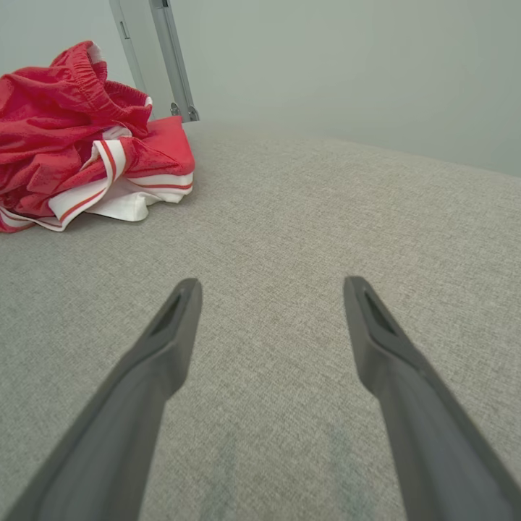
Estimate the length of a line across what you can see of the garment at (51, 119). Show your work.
Actual size ≈ 13.2 cm
Endpoints: (29, 67), (89, 210)
Size in pixels = √((89 − 29)² + (210 − 67)²) = 155 px
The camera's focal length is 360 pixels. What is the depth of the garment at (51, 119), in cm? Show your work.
Depth = focal length × actual size / size in pixels = 360 × 13.2 / 155 = 30.7 cm
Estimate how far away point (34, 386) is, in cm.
20.8
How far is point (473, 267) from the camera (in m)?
0.220
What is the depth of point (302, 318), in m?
0.207
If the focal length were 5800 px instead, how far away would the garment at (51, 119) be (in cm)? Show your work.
Depth = focal length × actual size / size in pixels = 5800 × 13.2 / 155 = 493.9 cm
